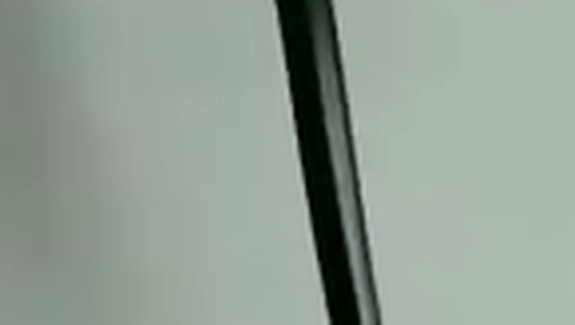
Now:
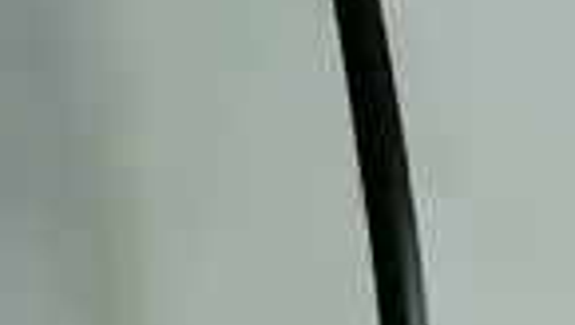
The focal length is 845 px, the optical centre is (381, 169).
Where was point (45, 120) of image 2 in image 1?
out of view
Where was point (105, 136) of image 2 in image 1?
[57, 8]
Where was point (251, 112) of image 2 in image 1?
out of view
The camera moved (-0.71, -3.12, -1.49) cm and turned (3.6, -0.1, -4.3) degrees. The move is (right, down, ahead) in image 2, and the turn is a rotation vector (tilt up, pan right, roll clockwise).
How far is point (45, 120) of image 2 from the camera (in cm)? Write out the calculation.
Match in image 1: out of view, so can't triangulate
Depth by eye ≈ 26.3 cm
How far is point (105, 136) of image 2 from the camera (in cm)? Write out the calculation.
Match in image 1: (57, 8)
Lens distortion: too large to triangulate
Depth by eye ≈ 26.2 cm
